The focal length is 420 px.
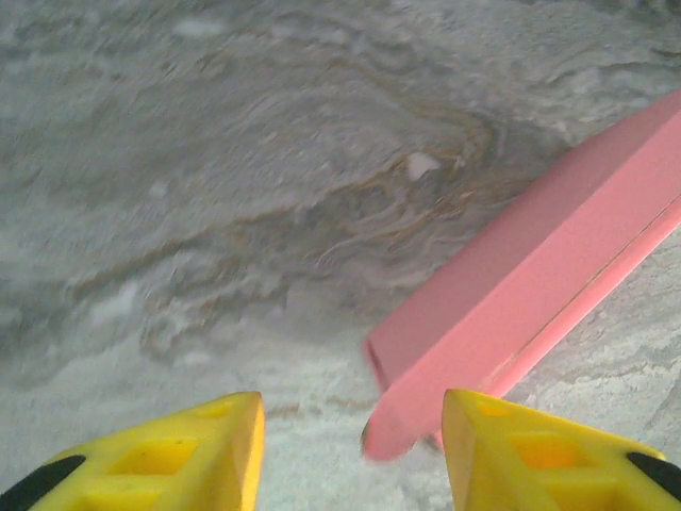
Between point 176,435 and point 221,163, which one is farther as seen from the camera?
point 221,163

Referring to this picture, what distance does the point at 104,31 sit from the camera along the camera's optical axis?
11.09 inches

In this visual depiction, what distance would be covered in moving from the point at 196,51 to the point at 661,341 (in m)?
0.382

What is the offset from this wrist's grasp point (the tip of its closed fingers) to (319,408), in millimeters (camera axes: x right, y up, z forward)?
(-19, -68, 190)

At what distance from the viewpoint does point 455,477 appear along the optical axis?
8.4 centimetres

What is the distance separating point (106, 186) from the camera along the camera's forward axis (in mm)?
280

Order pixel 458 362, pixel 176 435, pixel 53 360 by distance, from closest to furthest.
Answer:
pixel 176 435 < pixel 458 362 < pixel 53 360

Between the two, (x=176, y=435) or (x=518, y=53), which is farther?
(x=518, y=53)

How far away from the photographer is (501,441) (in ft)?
0.219

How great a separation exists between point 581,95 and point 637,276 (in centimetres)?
13.4

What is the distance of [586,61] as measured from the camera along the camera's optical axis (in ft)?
0.964

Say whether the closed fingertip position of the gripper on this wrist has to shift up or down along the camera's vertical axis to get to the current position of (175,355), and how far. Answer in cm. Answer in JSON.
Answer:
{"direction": "down", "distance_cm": 3.1}

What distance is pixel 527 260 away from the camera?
160 millimetres

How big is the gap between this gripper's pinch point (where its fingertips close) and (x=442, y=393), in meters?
0.073

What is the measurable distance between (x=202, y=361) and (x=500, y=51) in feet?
0.976

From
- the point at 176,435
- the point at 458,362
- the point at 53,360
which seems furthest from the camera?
the point at 53,360

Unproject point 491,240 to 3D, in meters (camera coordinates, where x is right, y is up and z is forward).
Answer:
(0.084, 0.009, 0.240)

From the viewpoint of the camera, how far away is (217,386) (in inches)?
11.03

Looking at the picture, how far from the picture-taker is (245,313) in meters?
0.282

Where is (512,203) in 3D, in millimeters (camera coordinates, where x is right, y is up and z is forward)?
(115, 36, 287)

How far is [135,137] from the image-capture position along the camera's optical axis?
0.281m

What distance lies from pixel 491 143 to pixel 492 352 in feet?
0.602

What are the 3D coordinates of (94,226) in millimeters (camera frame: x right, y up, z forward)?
(-170, 20, 279)

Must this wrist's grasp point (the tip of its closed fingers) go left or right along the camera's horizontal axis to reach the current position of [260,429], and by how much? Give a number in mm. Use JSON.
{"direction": "left", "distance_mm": 20}

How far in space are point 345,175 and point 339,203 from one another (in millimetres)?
20

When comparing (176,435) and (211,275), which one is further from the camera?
(211,275)

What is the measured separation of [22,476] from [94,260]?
5.90 inches
